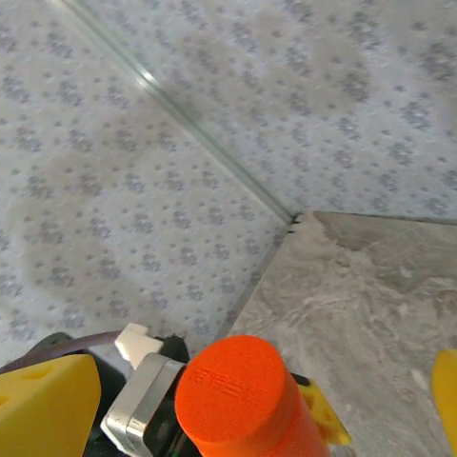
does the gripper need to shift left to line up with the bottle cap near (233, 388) yes
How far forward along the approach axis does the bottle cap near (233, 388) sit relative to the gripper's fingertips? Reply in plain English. Along where the gripper points, the separation between its tips and the bottle cap near (233, 388) is 4.2 cm.
